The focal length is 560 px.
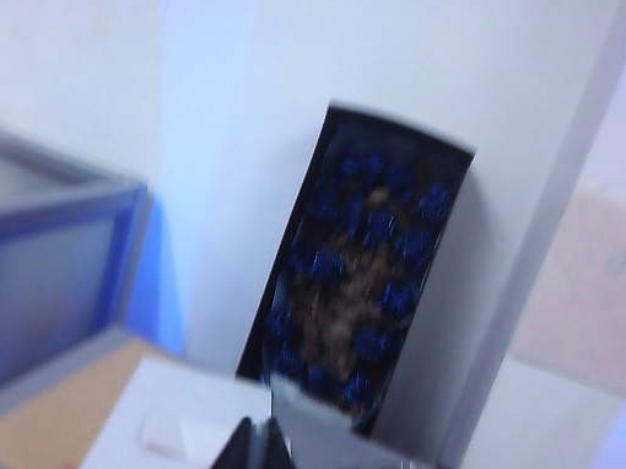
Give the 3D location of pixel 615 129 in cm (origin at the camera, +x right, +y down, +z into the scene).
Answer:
(33.2, -11.5, 61.3)

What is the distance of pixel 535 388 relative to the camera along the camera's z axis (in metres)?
0.684

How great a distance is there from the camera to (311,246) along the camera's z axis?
2.704 ft

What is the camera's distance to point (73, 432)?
0.491 meters

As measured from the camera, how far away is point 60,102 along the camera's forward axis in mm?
1002

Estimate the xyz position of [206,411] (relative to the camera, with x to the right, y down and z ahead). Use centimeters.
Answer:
(-10.8, 18.0, 57.5)

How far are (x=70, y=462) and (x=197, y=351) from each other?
552 millimetres

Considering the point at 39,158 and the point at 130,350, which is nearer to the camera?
the point at 130,350

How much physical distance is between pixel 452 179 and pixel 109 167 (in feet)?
1.974

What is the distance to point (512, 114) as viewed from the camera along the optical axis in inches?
31.78

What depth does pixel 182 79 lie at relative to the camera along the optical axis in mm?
931

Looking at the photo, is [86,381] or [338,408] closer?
[86,381]

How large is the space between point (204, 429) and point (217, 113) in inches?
21.44

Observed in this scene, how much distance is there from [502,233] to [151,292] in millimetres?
612

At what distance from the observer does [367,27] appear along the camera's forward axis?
32.95 inches

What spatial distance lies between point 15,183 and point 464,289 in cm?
81.9

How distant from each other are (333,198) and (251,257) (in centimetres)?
20.9

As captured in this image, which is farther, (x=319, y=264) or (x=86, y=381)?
(x=319, y=264)

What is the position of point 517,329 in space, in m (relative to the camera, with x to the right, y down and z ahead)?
(0.244, 0.113, 0.676)

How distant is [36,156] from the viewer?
100.3cm

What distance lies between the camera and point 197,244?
977 mm
